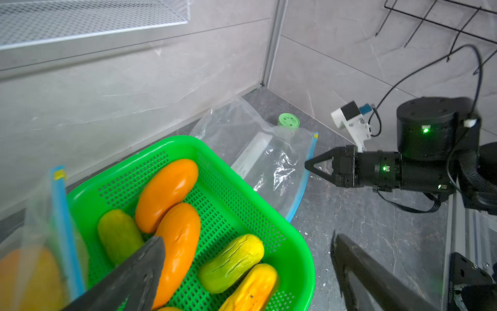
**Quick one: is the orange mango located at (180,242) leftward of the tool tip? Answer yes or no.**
Yes.

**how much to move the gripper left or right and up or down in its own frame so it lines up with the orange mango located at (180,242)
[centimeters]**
Left by 11.2 cm, down by 17.0 cm.

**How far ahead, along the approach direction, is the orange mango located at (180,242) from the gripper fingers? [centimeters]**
12.9 cm.

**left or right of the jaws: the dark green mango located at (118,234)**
Left.

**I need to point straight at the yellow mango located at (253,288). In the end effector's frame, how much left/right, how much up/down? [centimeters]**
Right by 0.7 cm, down by 22.2 cm.

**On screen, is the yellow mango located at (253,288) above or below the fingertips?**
Below.

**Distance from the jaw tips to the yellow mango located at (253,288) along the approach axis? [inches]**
3.5 in.

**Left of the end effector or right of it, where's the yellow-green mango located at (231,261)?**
Left.

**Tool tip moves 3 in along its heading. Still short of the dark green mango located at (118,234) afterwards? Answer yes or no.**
Yes.

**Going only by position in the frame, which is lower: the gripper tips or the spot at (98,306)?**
The spot at (98,306).

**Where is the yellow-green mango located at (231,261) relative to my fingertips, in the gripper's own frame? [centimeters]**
Left by 2.8 cm, down by 20.4 cm, forward by 12.0 cm.

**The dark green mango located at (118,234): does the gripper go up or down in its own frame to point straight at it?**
Down.

